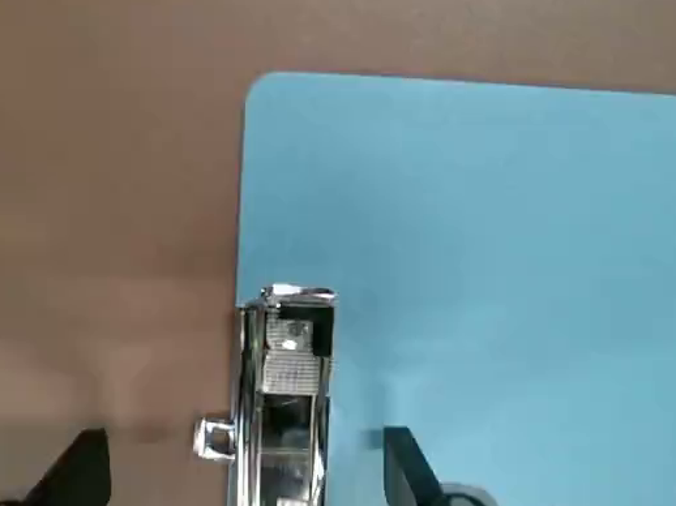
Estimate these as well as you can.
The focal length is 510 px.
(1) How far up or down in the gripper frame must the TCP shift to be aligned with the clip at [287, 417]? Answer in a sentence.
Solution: The clip at [287, 417] is 1 cm up.
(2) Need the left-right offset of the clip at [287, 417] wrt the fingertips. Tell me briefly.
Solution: Best guess: 1 cm right.
